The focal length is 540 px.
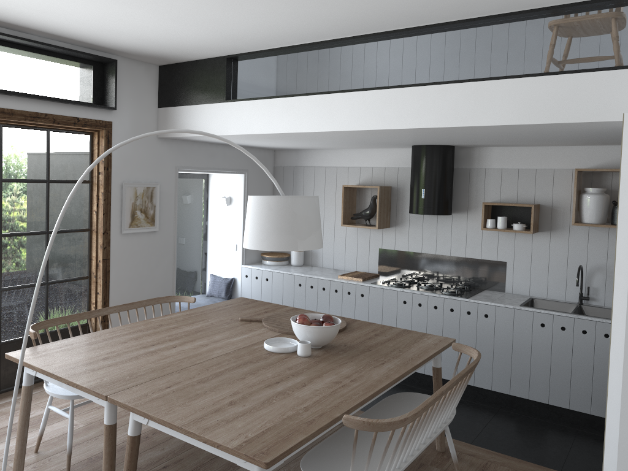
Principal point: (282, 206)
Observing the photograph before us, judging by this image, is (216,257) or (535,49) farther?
(216,257)

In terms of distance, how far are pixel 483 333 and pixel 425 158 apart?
1.70 meters

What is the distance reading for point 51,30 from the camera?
4.08 metres

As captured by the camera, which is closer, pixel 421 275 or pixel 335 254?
pixel 421 275

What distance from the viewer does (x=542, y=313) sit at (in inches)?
177

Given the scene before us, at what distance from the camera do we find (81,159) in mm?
4799

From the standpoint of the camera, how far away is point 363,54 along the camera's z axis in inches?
159

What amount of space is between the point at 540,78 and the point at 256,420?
2549mm

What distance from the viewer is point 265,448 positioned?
2054mm

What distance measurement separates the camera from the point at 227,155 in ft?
20.1

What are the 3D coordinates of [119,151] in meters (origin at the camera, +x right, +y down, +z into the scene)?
(-1.49, -0.50, 4.95)

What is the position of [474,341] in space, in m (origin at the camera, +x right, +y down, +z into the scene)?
(1.72, 1.20, 4.83)

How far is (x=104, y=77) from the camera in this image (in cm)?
489

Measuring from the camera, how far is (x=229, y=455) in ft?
7.05

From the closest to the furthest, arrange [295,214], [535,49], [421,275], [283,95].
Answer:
[295,214] < [535,49] < [283,95] < [421,275]

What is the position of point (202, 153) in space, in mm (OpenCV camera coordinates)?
(-865, -572, 5799)

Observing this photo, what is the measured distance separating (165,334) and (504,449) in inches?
102

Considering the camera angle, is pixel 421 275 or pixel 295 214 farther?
pixel 421 275

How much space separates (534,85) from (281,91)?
197 centimetres

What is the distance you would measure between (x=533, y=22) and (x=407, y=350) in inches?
85.0

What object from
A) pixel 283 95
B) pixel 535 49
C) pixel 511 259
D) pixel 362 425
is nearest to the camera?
pixel 362 425

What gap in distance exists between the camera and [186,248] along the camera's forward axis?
651 centimetres

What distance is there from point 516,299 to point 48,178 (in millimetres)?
4246
